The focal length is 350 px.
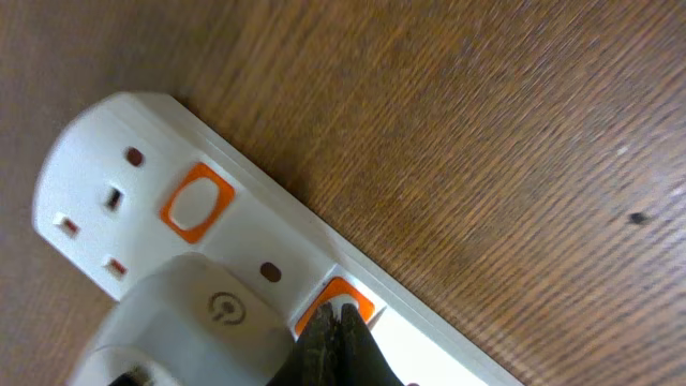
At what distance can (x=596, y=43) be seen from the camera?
94 millimetres

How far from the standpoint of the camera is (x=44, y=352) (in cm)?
18.7

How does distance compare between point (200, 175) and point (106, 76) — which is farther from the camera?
point (106, 76)

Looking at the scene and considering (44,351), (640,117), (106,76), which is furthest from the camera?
(44,351)

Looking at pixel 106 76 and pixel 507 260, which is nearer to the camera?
pixel 507 260

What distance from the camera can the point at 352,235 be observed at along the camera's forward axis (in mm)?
125

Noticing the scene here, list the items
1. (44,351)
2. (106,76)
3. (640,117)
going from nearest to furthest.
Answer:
1. (640,117)
2. (106,76)
3. (44,351)

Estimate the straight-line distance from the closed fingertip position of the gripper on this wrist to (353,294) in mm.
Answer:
12

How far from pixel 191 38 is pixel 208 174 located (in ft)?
0.18

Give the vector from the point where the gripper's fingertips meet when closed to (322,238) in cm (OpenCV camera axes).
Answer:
(-0.5, -2.0, 1.6)

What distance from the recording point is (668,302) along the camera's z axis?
0.338ft

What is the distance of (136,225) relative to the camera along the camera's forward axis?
0.376 feet

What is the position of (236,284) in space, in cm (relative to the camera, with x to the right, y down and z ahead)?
(-2.9, 2.6, 9.8)

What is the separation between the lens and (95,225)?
0.390ft

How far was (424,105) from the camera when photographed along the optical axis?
0.357 ft

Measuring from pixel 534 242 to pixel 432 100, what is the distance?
2.17 inches

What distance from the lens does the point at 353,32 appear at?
0.11 metres

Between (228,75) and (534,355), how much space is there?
14.3 centimetres

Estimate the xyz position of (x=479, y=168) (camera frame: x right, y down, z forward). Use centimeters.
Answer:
(4.4, -0.7, 10.9)

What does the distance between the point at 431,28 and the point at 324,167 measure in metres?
0.06

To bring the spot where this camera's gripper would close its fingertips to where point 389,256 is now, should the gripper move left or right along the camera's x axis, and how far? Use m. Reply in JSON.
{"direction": "right", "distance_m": 0.018}

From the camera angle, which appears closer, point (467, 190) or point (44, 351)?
point (467, 190)

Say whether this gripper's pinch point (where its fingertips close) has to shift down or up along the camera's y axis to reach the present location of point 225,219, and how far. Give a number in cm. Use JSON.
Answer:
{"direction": "up", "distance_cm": 2.6}

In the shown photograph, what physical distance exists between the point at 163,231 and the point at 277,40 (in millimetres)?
73

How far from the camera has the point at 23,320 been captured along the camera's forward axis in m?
0.19

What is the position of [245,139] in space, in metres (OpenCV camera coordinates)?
(-0.034, -0.019, 0.127)

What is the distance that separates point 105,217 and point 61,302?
97 mm
